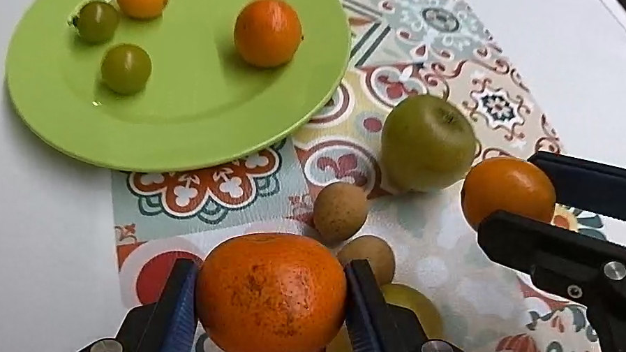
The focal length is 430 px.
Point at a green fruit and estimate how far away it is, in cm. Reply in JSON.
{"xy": [428, 145], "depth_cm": 19.2}
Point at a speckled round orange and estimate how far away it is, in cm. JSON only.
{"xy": [269, 293], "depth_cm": 9.8}
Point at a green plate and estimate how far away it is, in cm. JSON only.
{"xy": [207, 107], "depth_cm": 23.4}
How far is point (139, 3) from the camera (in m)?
0.255
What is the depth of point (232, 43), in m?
0.265
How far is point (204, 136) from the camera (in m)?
0.213
